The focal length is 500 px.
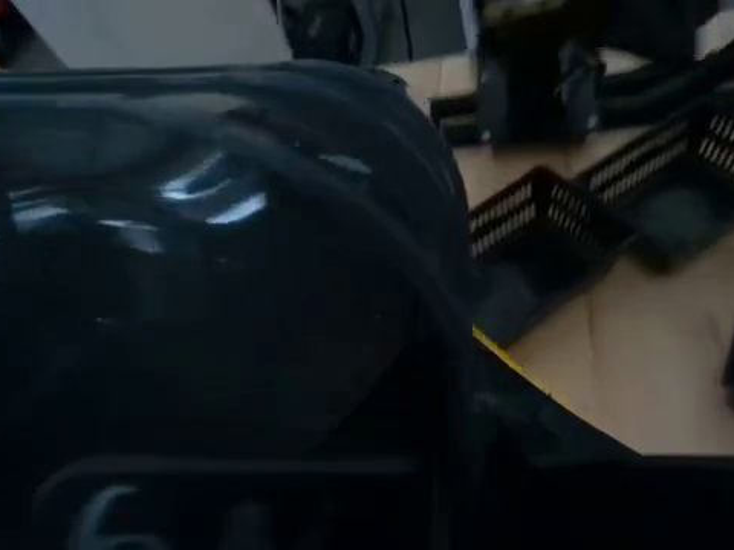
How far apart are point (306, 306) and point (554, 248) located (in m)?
0.343

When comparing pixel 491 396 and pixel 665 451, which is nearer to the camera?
pixel 491 396

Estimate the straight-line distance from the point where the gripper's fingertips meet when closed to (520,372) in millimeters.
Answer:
303

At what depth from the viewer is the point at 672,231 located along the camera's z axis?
0.417m

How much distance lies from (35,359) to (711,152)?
21.21 inches

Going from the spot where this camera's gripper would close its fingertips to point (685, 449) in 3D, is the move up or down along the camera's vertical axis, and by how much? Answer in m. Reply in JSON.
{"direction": "down", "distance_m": 0.099}

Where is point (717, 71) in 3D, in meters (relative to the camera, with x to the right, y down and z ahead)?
(0.322, -0.188, 0.430)

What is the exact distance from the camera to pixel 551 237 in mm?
449

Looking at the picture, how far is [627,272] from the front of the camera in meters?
0.410

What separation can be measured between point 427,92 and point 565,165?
0.226 meters

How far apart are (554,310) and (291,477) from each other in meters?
0.408

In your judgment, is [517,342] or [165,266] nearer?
[165,266]

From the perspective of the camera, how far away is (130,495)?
0.034m

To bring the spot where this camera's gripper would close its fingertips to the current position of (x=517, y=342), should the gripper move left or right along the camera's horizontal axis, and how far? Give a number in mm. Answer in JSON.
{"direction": "right", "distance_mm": 107}

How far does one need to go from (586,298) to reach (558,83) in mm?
223

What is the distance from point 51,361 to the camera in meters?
0.191

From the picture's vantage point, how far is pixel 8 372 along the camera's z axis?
0.192m

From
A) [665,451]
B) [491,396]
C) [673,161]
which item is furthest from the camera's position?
[673,161]

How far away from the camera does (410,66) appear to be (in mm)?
702

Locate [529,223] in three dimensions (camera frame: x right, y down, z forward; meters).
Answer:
(0.155, -0.049, 0.461)

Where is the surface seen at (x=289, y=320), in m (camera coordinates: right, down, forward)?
(-0.024, 0.014, 0.161)

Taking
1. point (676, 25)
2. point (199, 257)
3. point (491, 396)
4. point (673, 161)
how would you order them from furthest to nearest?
1. point (673, 161)
2. point (676, 25)
3. point (199, 257)
4. point (491, 396)

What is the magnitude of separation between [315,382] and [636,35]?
23.9cm

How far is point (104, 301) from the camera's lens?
0.602 ft

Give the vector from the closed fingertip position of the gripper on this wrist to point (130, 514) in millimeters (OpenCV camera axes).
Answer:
(-34, -4, -74)

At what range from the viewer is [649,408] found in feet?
1.122
